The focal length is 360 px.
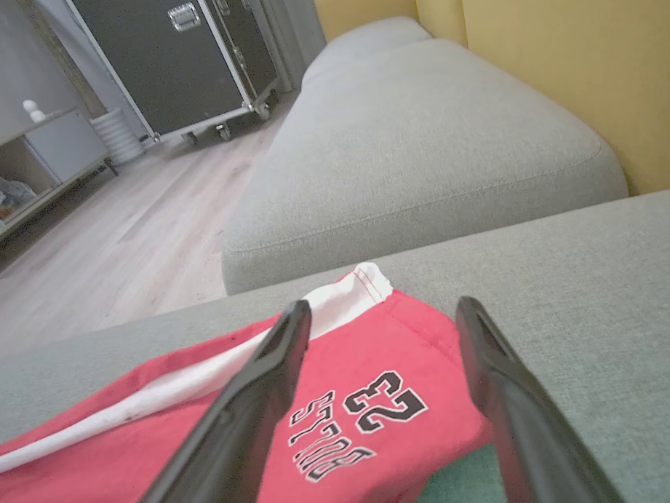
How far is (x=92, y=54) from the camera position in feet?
10.22

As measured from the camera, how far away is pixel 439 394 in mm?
166

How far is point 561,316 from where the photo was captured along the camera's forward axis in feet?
0.63

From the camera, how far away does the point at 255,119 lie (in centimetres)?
276.1

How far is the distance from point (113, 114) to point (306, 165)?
287.2 cm

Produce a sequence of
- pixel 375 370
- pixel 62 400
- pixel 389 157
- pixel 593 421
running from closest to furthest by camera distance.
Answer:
pixel 593 421
pixel 375 370
pixel 62 400
pixel 389 157

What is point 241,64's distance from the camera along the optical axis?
2.35 meters

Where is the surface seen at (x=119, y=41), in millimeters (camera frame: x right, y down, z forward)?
(-1192, -1164, 2200)

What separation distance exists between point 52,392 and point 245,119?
2717mm

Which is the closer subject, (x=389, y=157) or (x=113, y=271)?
(x=389, y=157)

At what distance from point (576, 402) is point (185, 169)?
2406 millimetres

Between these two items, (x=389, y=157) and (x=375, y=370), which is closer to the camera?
(x=375, y=370)

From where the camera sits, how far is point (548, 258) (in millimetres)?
231

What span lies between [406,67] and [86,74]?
3.03 m

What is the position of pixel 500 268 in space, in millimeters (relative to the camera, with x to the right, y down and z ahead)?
(116, 11, 239)

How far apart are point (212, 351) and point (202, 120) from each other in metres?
2.46

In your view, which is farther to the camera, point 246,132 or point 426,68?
point 246,132

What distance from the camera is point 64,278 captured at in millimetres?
1555

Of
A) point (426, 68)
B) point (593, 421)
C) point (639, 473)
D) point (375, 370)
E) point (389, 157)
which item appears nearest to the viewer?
point (639, 473)

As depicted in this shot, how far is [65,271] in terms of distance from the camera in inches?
63.58

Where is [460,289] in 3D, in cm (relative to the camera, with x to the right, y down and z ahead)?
(8.5, 2.5, 23.5)

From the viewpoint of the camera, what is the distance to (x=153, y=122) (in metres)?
2.44

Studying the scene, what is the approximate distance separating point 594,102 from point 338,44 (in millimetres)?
1692
